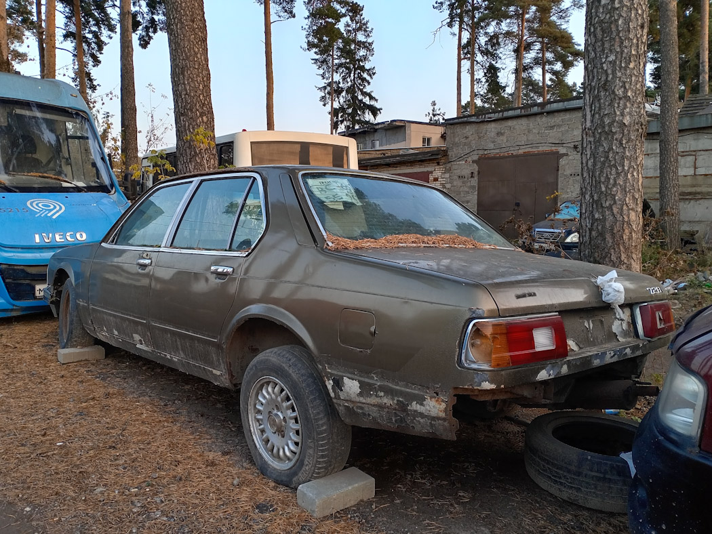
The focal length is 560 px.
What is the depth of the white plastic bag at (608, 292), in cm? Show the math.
Edges: (605, 274), (623, 319)
Real size ≈ 22.4 cm
Size in the image = √((623 - 605)² + (319 - 274)²) = 48 px
Depth = focal length × real size / size in the image = 560 × 22.4 / 48 = 261.3 cm
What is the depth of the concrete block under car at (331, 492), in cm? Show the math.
Edges: (299, 505), (374, 479)
Real size ≈ 37.4 cm
Size in the image = √((374 - 299)² + (505 - 479)²) = 79 px
Depth = focal length × real size / size in the image = 560 × 37.4 / 79 = 265.1 cm
